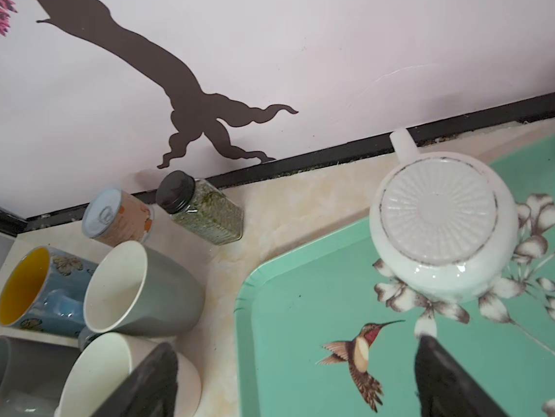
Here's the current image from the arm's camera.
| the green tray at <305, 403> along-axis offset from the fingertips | 10.5 centimeters |
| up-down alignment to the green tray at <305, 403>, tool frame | down 20.7 centimeters |
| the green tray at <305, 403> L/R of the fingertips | right |
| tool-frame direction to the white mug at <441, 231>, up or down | down |
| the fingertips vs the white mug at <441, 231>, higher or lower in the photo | lower |
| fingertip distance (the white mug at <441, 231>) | 15.2 centimeters |
